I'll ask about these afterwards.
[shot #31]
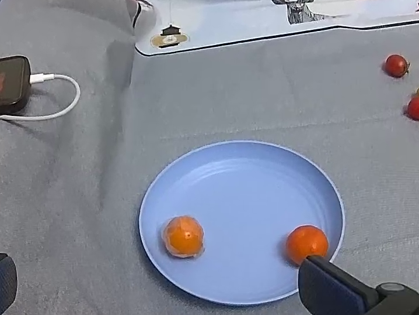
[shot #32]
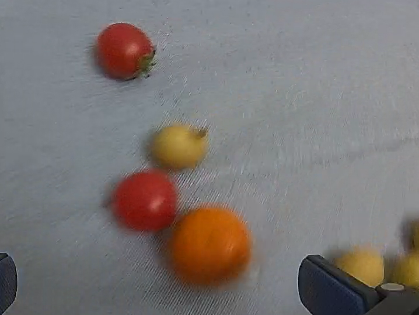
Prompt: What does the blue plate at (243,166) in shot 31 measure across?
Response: 194 mm

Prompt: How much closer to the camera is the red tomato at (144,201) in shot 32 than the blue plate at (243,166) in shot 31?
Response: 261 mm

